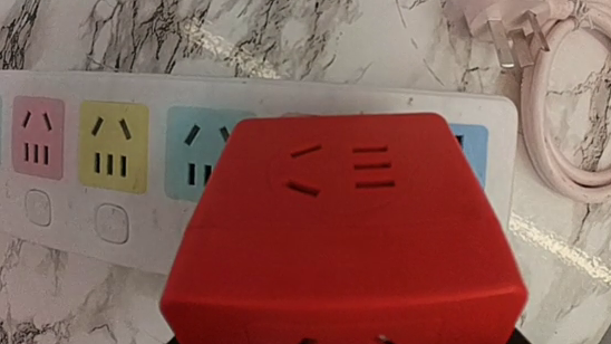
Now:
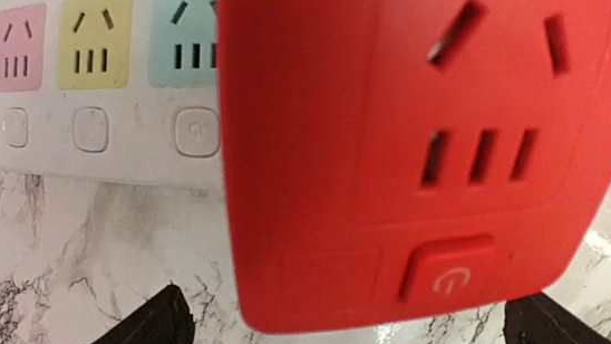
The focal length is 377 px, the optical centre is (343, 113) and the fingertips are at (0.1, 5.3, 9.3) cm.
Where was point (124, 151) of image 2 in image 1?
[143, 246]
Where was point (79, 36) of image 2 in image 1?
[98, 139]
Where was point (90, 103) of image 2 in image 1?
[111, 201]
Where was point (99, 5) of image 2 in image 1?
[117, 114]
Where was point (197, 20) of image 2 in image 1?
[209, 144]
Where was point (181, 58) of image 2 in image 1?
[194, 176]
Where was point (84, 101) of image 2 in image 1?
[105, 198]
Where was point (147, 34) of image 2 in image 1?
[163, 150]
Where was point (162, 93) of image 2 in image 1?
[177, 204]
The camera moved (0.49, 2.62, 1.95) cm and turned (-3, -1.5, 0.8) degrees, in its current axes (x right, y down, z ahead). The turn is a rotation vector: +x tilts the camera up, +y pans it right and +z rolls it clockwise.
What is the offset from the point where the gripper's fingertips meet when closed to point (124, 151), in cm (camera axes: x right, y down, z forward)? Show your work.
Match in image 1: (143, 246)
Lens distortion: too large to triangulate
Depth by eye ≈ 11.1 cm
Right of the camera ≈ -7.3 cm
Down from the camera ≈ 1.2 cm
From the fingertips = (right, down, depth) − fingertips = (-7.3, 1.2, 11.1) − (0.1, 5.3, 9.3) = (-7.4, -4.1, 1.8) cm
Would closing now pinch that exact spot? no
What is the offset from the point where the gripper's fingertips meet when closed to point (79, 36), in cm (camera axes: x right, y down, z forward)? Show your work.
Match in image 1: (98, 139)
Lens distortion: too large to triangulate
Depth by eye ≈ 10.9 cm
Right of the camera ≈ -9.3 cm
Down from the camera ≈ -2.7 cm
From the fingertips = (right, down, depth) − fingertips = (-9.3, -2.7, 10.9) − (0.1, 5.3, 9.3) = (-9.4, -8.0, 1.6) cm
Would closing now pinch that exact spot? no
